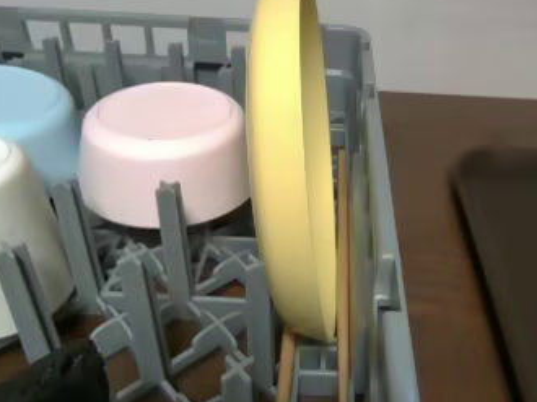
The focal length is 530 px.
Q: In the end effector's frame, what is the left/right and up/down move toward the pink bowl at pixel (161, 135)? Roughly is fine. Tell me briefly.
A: Go 10 cm to the left and 4 cm down.
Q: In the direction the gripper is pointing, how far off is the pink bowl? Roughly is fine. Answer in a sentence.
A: Counting only the direction the gripper points, the pink bowl is ahead of the jaw tips by 22 cm.
